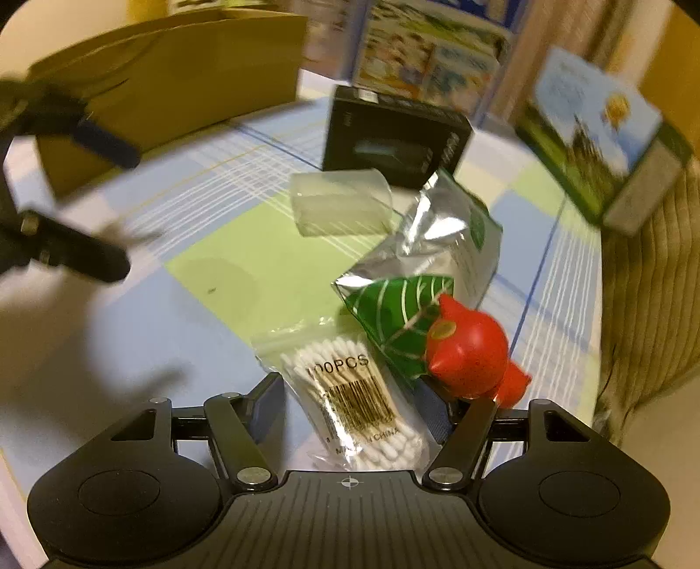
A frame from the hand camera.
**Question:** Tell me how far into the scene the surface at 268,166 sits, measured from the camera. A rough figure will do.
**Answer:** about 0.28 meters

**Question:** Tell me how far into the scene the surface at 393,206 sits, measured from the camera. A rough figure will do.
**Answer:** about 0.28 meters

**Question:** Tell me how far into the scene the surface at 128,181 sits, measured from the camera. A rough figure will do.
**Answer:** about 0.23 meters

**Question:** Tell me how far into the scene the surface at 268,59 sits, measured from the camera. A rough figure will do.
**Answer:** about 0.31 meters

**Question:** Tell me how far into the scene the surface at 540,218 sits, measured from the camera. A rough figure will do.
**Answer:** about 0.33 meters

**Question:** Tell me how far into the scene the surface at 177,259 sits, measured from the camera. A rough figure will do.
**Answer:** about 0.20 meters

